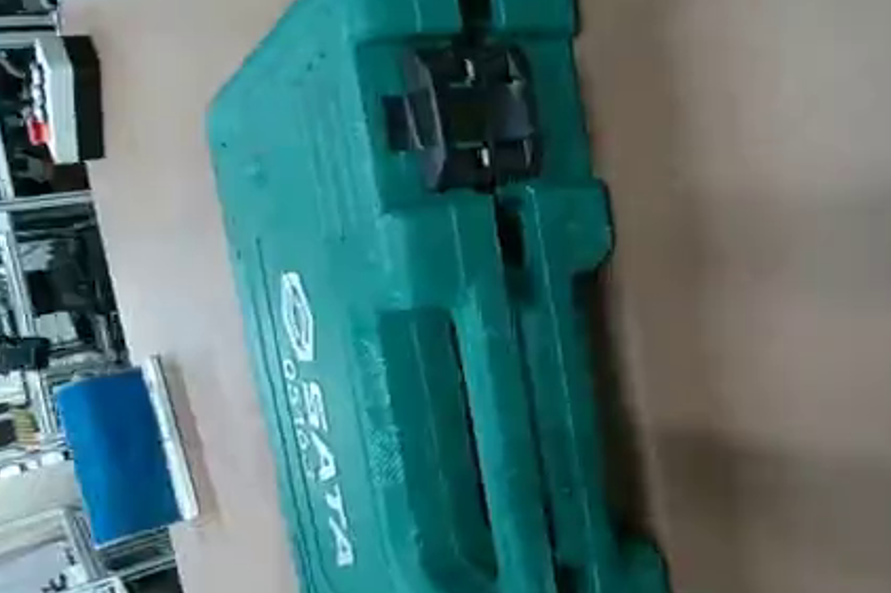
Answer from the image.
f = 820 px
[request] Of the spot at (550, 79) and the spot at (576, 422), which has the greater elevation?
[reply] spot at (576, 422)
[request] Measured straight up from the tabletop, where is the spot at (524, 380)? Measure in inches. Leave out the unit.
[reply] 2.0
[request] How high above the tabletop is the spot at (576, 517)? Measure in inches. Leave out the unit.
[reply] 1.7
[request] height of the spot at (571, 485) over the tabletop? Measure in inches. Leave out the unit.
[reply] 1.7
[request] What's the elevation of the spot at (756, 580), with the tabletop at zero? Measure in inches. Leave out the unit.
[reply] 0.0
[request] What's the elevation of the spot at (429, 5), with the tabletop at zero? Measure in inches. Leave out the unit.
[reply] 2.5
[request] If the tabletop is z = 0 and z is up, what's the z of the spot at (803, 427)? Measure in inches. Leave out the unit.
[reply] 0.0
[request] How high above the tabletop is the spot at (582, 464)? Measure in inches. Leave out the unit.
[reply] 1.5
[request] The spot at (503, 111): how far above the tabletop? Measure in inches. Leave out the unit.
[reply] 1.7
